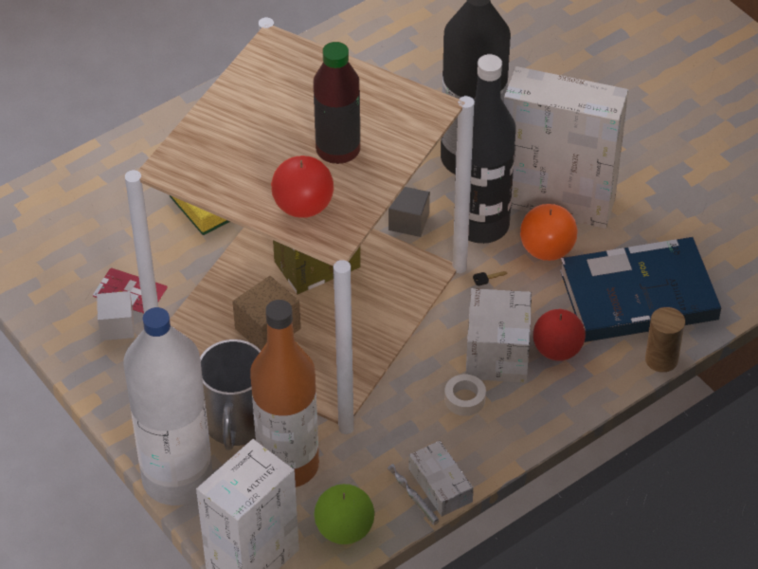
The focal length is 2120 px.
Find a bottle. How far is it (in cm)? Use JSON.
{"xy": [336, 106], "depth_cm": 244.7}
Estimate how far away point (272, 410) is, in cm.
248.1
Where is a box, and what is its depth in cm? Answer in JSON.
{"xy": [254, 310], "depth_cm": 269.9}
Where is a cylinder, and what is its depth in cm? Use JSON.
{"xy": [664, 339], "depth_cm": 266.3}
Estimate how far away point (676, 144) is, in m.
2.97
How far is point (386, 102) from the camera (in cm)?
258.6
